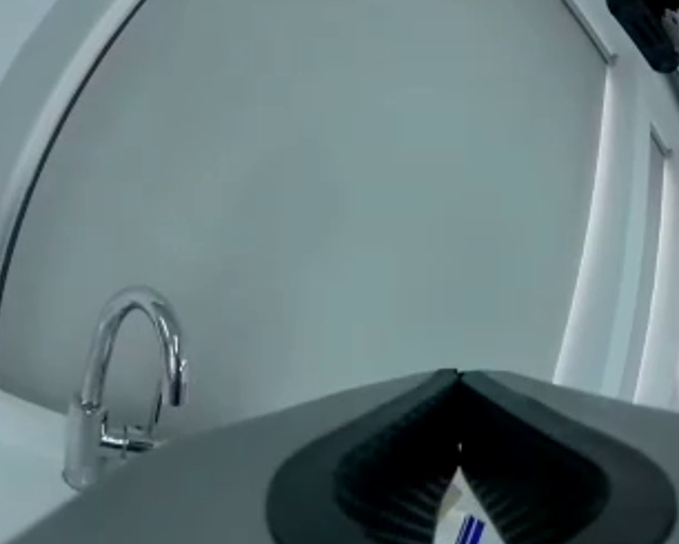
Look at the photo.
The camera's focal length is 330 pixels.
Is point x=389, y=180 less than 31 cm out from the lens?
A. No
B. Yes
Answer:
A
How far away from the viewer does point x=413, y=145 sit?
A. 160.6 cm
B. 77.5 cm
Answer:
B
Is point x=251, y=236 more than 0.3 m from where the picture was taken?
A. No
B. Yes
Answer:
B
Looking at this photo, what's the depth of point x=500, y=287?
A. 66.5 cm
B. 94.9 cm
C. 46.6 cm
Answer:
B
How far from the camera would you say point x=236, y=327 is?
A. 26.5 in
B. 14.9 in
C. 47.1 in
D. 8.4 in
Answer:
A
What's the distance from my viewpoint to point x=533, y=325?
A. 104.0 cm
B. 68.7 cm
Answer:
A
